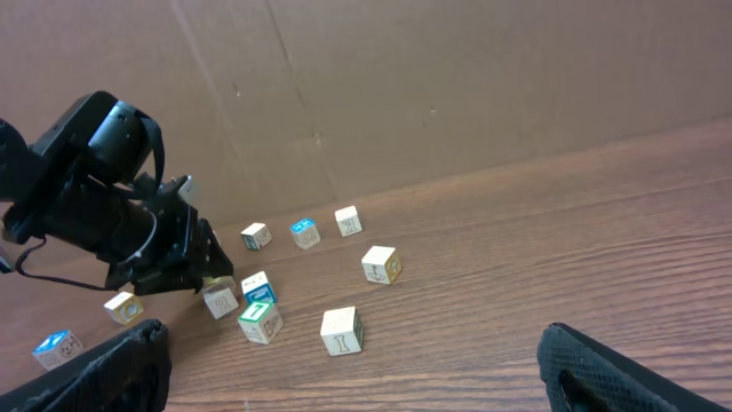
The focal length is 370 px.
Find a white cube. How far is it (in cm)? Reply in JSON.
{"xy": [341, 330], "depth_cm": 32.5}
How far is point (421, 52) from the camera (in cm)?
54.0
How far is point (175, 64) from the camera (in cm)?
59.0
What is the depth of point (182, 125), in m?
0.638
